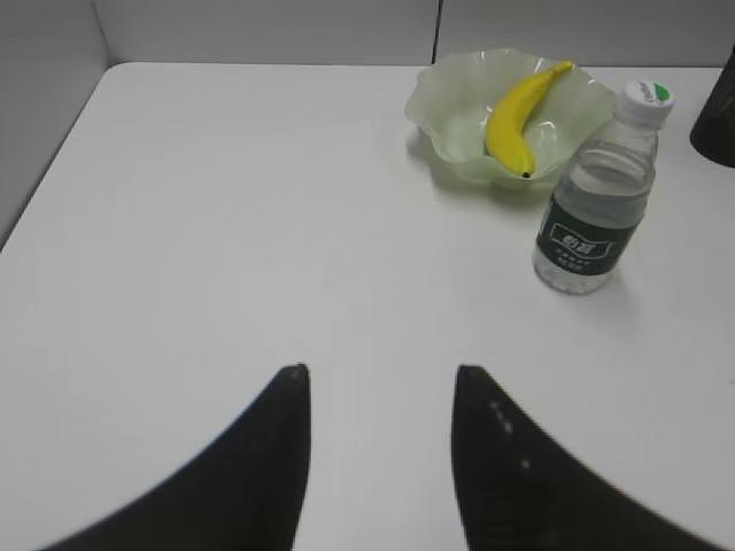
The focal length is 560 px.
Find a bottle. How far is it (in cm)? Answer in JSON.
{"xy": [593, 217], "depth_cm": 39.9}
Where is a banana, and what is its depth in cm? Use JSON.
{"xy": [509, 148], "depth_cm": 51.4}
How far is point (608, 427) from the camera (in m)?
0.383
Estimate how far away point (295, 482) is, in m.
0.104
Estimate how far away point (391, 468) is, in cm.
35.8
